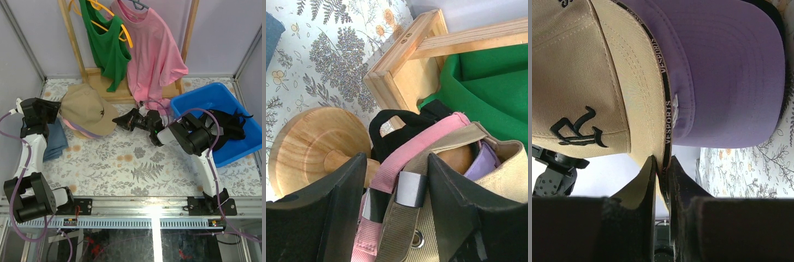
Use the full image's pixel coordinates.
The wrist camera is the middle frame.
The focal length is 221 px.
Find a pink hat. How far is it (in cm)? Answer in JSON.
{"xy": [414, 146], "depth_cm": 14.3}
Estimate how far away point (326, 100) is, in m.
0.319
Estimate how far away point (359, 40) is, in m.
0.358
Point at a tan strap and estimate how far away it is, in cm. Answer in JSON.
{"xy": [408, 228], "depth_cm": 12.4}
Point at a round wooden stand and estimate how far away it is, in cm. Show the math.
Pixel: (312, 152)
Opposite edges: (268, 166), (361, 122)
Span in the image = sqrt((361 - 268)^2 + (166 - 122)^2) = 103 px
Real span: about 13.7 cm
Depth = focal length * real span / span in the image = 221 * 13.7 / 103 = 29.4 cm
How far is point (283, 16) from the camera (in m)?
0.263
